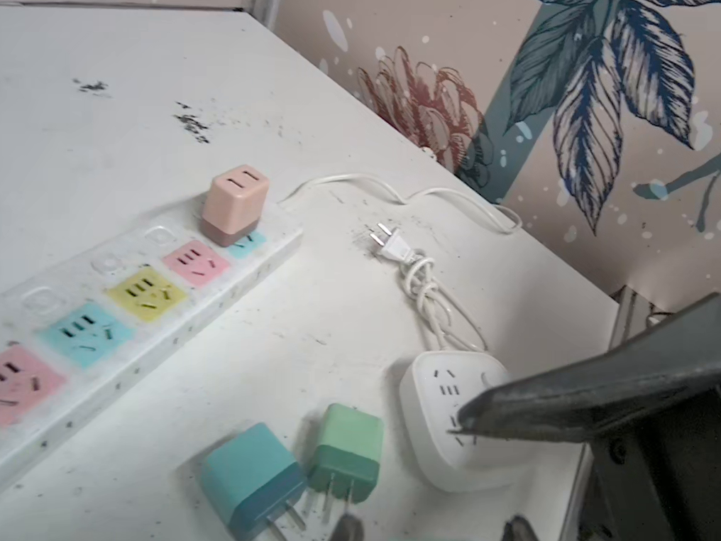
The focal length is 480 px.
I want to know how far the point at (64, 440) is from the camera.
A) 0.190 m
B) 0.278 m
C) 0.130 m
B
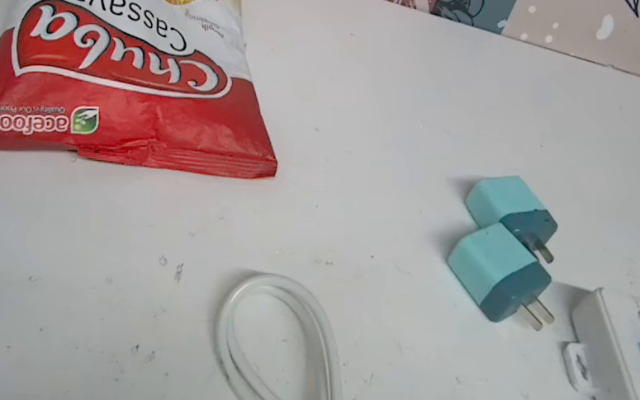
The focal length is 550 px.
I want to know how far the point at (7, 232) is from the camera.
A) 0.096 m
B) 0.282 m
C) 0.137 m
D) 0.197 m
B
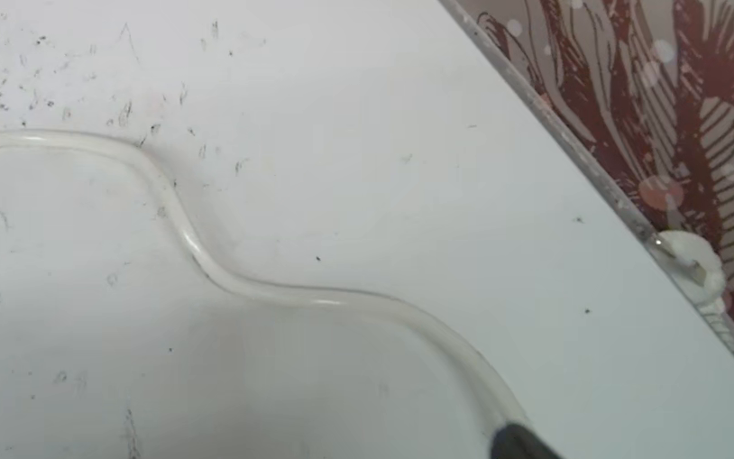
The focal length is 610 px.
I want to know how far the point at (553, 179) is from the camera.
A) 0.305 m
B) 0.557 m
A
